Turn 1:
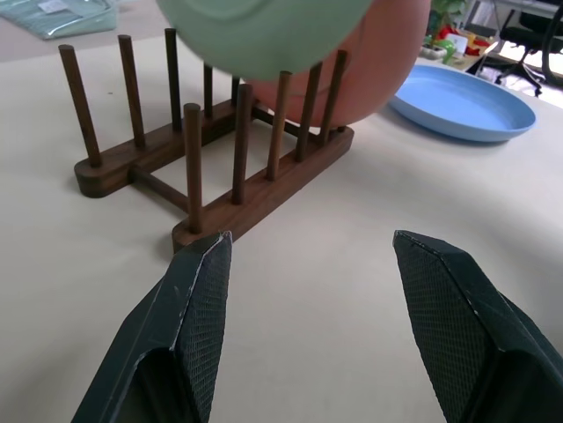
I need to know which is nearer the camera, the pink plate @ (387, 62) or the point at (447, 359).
the point at (447, 359)
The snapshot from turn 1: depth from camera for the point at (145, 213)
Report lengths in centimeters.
approx. 23.5 cm
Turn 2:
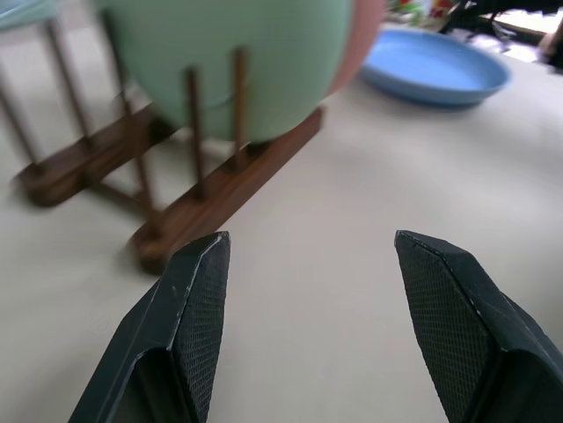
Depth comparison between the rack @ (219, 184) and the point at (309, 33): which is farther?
the rack @ (219, 184)
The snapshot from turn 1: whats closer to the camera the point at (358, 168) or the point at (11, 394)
the point at (11, 394)
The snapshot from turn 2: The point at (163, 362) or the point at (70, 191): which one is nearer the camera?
the point at (163, 362)
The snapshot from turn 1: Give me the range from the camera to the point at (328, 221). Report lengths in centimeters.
approx. 25.7 cm
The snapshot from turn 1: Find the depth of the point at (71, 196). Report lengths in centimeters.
approx. 23.6 cm
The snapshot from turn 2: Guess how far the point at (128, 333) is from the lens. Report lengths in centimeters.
approx. 6.3 cm
